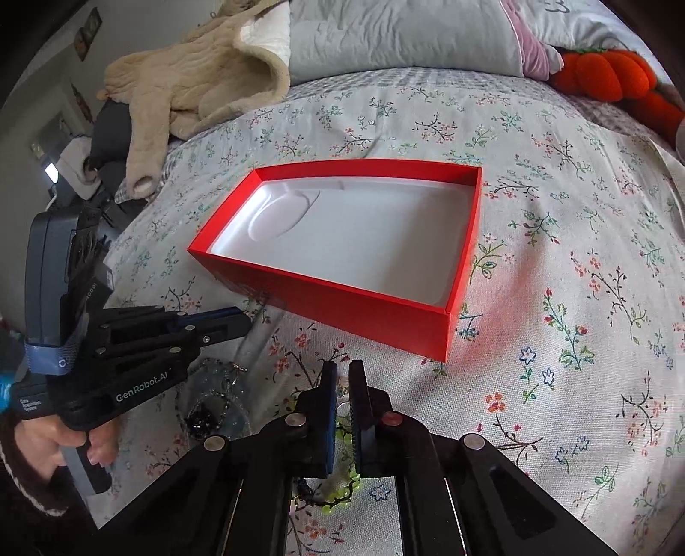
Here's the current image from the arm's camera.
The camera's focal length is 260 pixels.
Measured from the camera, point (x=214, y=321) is 161 mm away.
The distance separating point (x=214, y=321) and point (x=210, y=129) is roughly 621 mm.
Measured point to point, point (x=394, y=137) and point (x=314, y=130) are 128 mm apart.
